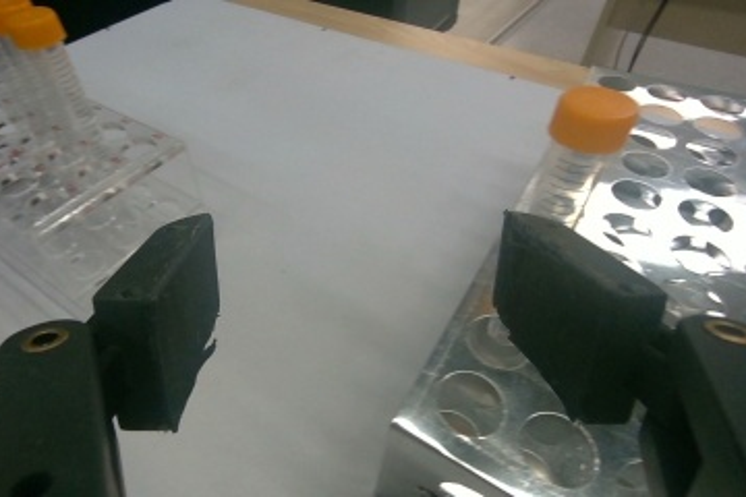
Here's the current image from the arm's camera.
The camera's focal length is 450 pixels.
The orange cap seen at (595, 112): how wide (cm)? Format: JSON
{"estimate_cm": 1.9}
